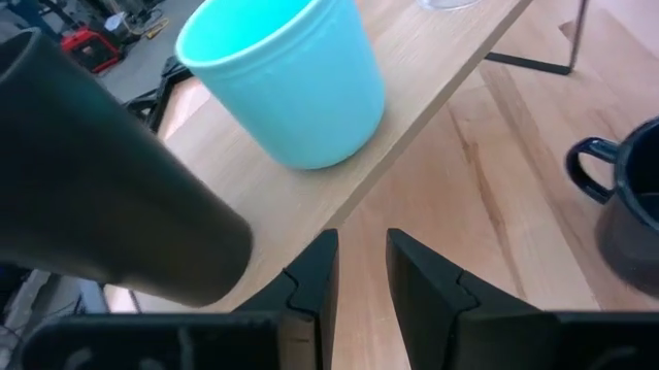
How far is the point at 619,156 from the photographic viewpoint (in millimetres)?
193

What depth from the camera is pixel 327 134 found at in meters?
0.171

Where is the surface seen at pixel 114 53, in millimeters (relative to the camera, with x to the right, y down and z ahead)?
(-2414, -1485, 3749)

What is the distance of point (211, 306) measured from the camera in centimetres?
18.3

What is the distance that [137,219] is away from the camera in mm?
134

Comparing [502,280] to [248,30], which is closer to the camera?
[248,30]

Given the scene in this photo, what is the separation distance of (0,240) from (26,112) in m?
0.042

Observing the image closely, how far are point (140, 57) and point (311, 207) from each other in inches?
165.66

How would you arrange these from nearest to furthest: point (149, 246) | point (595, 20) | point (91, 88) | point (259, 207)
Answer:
point (91, 88), point (149, 246), point (259, 207), point (595, 20)

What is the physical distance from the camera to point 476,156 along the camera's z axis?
1.090 ft

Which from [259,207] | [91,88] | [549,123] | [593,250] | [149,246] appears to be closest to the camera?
[91,88]

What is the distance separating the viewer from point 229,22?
0.180 m

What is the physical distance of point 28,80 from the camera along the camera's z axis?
9.6 centimetres

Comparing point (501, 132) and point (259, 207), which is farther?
point (501, 132)

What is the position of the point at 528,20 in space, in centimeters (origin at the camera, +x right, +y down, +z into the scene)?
(24.3, -20.2, 40.4)

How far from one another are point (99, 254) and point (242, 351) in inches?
4.92

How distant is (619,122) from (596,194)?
0.308 feet

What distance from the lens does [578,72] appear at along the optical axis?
336mm

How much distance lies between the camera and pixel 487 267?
273mm

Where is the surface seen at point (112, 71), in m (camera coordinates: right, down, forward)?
(-2.414, -1.264, 3.714)

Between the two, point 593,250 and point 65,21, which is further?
point 65,21

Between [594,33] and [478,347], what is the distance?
442 millimetres

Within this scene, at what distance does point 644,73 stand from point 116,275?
44.4cm
